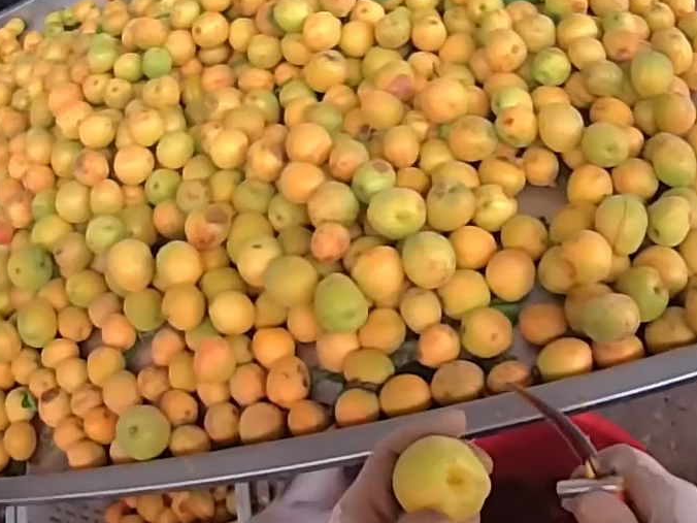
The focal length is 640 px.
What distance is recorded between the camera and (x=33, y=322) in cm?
64.7

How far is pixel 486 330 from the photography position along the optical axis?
52.8 centimetres

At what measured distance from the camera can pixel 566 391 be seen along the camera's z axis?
46.5 cm

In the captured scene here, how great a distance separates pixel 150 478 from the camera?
0.523 metres

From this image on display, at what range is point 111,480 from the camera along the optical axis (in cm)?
53.1

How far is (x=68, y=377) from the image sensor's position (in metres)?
0.624

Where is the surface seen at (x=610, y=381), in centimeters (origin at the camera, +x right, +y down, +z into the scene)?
(20.3, 9.4, 45.9)

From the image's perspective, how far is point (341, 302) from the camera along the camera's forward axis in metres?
0.536

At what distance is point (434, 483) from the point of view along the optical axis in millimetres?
296

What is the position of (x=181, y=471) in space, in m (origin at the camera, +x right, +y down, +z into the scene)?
(-0.147, 0.179, 0.514)

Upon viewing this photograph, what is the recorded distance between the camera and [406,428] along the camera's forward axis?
0.333 m
